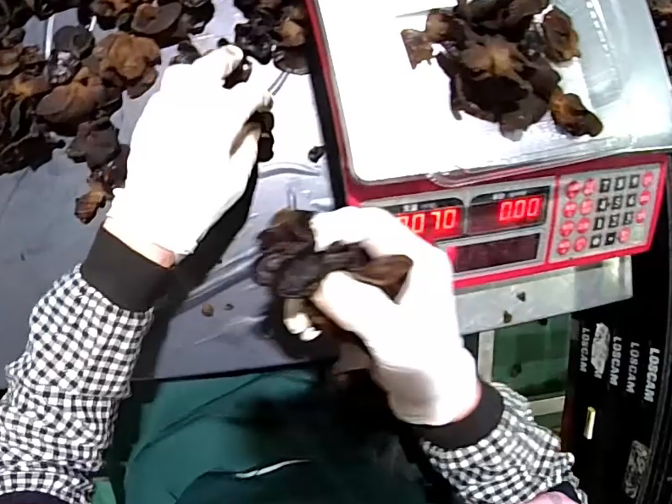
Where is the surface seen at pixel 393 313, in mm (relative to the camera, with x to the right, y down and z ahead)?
(30, 31, 264)

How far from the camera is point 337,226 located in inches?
10.21

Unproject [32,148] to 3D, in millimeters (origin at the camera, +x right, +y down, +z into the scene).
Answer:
(-256, -93, 387)

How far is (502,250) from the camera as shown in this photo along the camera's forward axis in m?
0.400

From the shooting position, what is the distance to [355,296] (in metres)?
0.257

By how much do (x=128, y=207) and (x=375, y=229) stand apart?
6.37 inches

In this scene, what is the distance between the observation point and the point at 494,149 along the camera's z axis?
1.108 feet

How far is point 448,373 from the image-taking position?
0.912ft

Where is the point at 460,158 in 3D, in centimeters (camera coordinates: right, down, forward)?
(8.5, -6.0, 33.6)

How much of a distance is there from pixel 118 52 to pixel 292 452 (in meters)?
0.359

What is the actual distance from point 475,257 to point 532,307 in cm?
10.5

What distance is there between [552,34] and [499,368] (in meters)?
1.142

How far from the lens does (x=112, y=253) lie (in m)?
0.311

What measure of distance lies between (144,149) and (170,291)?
0.435ft

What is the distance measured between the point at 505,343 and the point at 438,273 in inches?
45.25

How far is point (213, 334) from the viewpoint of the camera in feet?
1.384

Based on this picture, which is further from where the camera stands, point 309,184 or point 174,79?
point 309,184

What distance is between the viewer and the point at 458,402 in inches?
11.27

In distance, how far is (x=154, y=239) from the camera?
1.035ft
